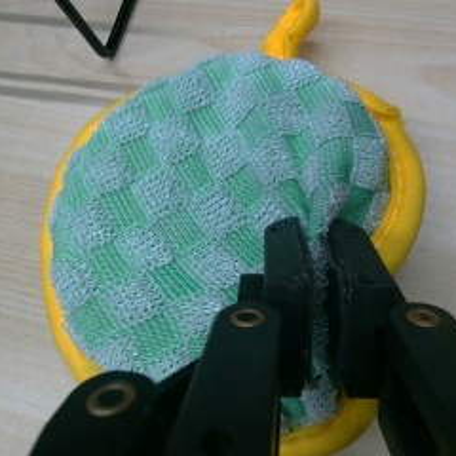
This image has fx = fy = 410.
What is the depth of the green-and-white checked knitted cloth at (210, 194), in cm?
10.2
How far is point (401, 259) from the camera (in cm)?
11.6
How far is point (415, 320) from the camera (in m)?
0.072
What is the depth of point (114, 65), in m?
0.170
